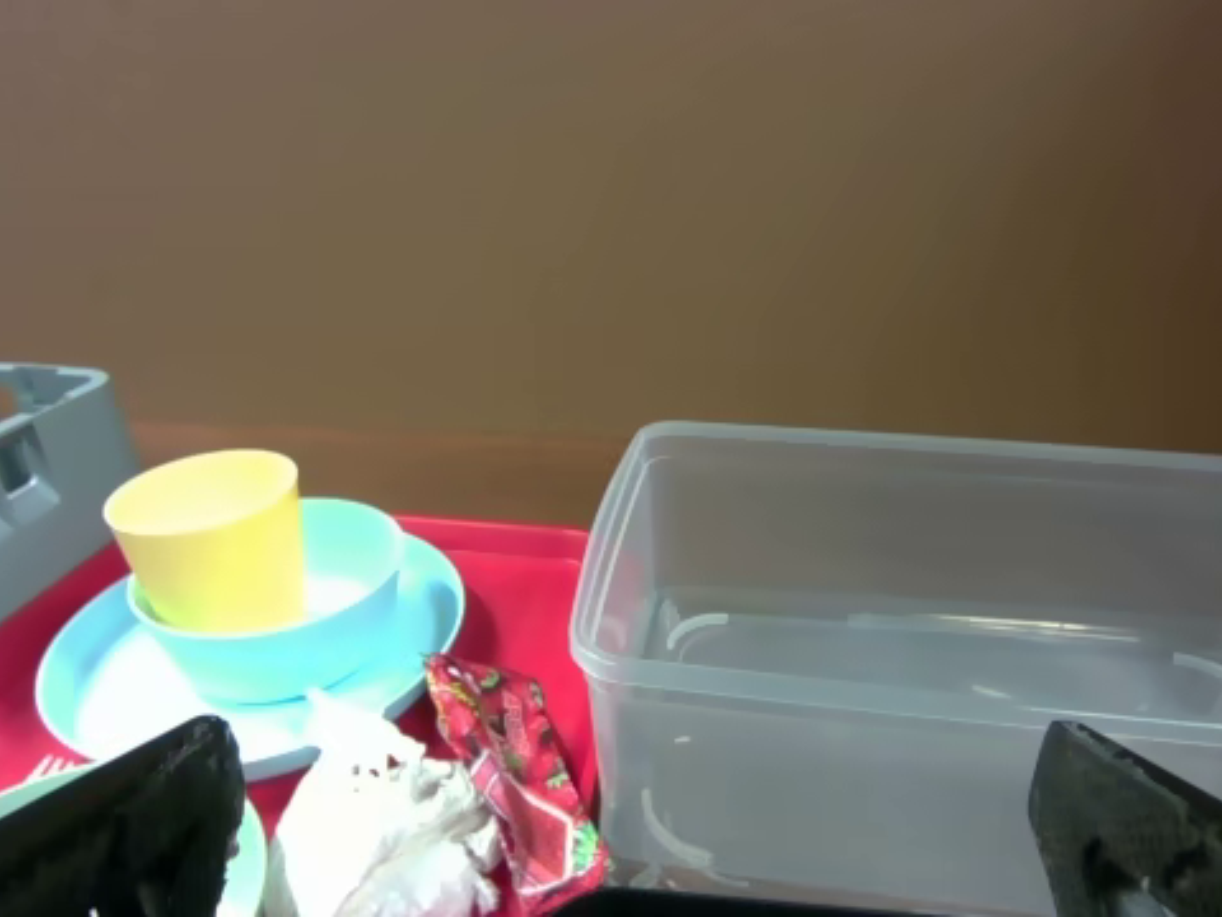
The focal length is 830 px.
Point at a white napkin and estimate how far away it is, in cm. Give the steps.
Position in the image: (385, 844)
Edge pixels: (291, 804), (494, 824)
Size in the image = √((494 - 291)² + (824 - 804)²) = 204 px
Physical size ≈ 7.1 cm
Depth = focal length × physical size / size in the image = 830 × 7.1 / 204 = 28.9 cm
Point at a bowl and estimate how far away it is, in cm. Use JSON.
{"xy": [255, 666], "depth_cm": 32.8}
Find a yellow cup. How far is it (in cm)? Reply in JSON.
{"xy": [204, 520], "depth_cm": 33.4}
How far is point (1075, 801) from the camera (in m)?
0.086
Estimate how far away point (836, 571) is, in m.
0.398
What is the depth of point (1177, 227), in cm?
53.1
